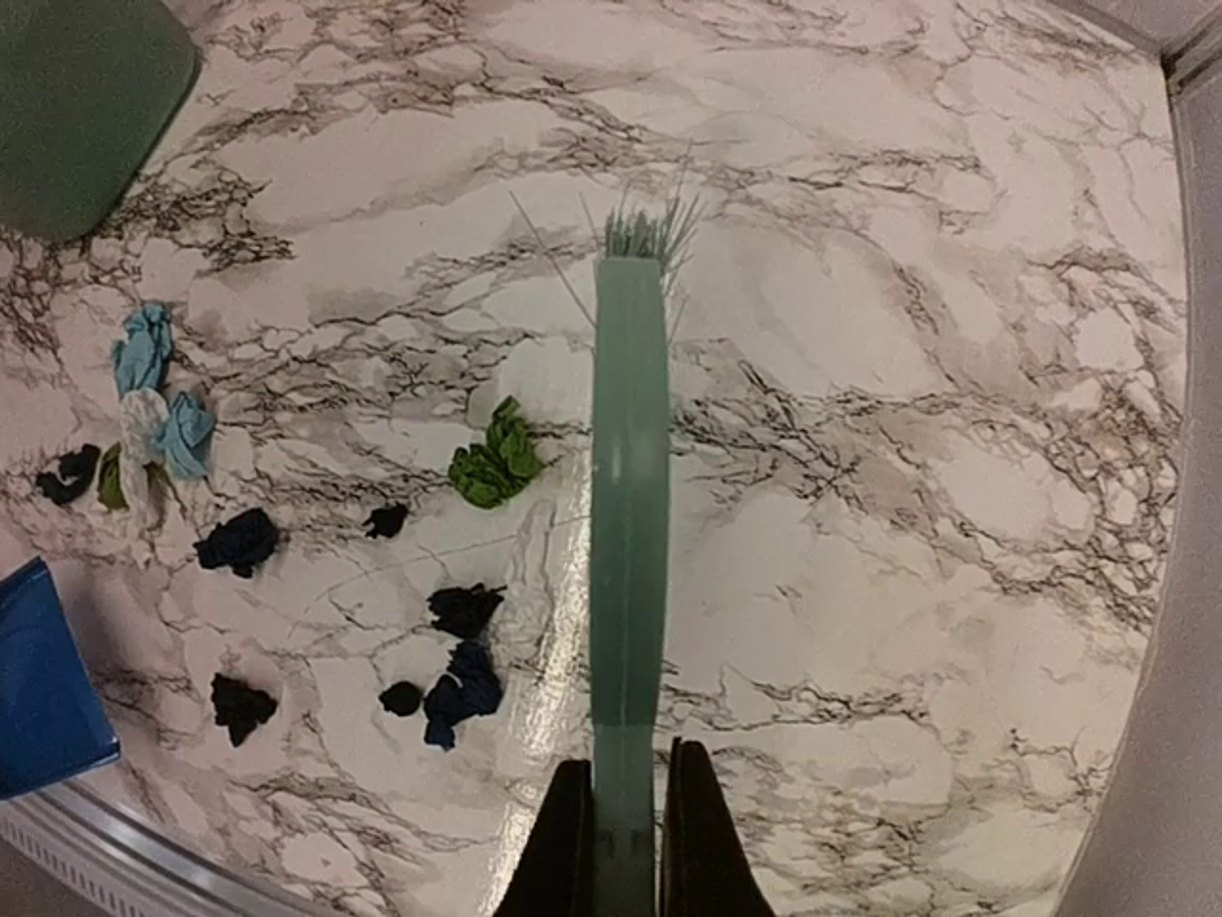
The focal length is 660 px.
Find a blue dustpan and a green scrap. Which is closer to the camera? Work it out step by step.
Blue dustpan: at (58, 734), depth ≈ 26.8 cm
Green scrap: at (489, 472), depth ≈ 30.4 cm
Depths: 26.8 < 30.4
Answer: blue dustpan
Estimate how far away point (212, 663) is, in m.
0.330
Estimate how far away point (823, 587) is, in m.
0.312
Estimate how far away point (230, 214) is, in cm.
34.4
